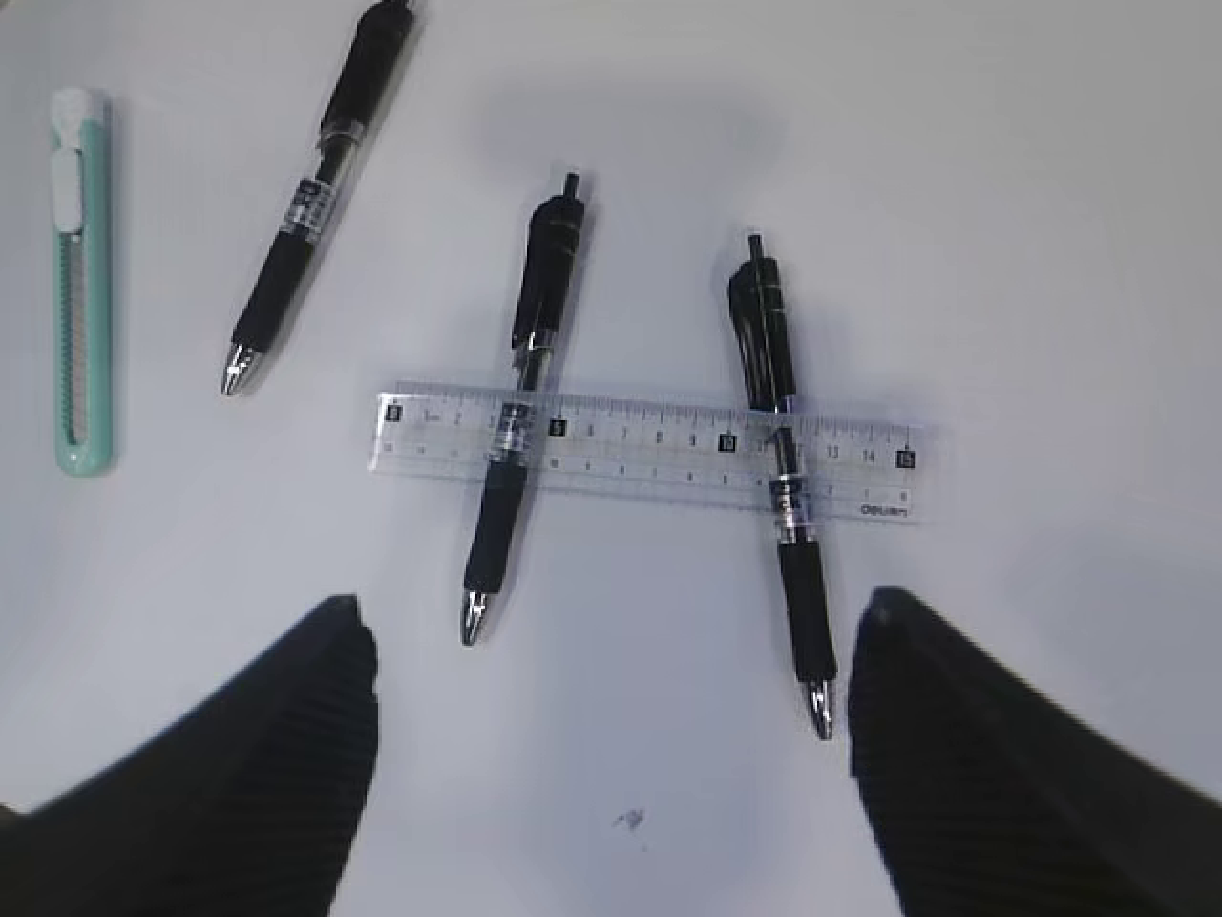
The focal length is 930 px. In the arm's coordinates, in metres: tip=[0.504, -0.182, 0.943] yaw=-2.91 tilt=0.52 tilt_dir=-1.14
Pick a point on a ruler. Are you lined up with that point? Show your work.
Ruler: at (652, 453)
Going straight down, the gripper lands at: (654, 548)
Error right in the image ≈ -0.001 m
Error up in the image ≈ 0.028 m
Image right, in the arm's axes = (cos(yaw), sin(yaw)) = (cos(-2.91), sin(-2.91)) = (-0.973, -0.230)
Image up, in the arm's axes = (-sin(yaw), cos(yaw)) = (0.230, -0.973)
Move = error right * image right + error up * image up = -0.001 * (-0.973, -0.230) + 0.028 * (0.230, -0.973) = (0.007, -0.027) m
Goal = tip + move = (0.504, -0.182) + (0.007, -0.027) = (0.511, -0.209) m
Length of the move = sqrt(0.007^2 + (-0.027)^2) = 0.028 m
Lined up (within 0.02 m)? 0.028 >= 0.02, so no
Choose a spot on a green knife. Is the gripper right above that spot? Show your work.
Green knife: at (83, 276)
Going straight down, the gripper lands at: (654, 548)
Error right in the image ≈ -0.183 m
Error up in the image ≈ 0.087 m
Image right, in the arm's axes = (cos(yaw), sin(yaw)) = (cos(-2.91), sin(-2.91)) = (-0.973, -0.230)
Image up, in the arm's axes = (-sin(yaw), cos(yaw)) = (0.230, -0.973)
Move = error right * image right + error up * image up = -0.183 * (-0.973, -0.230) + 0.087 * (0.230, -0.973) = (0.198, -0.043) m
Goal = tip + move = (0.504, -0.182) + (0.198, -0.043) = (0.702, -0.225) m
Length of the move = sqrt(0.198^2 + (-0.043)^2) = 0.203 m
Lined up (within 0.02 m)? 0.203 >= 0.02, so no
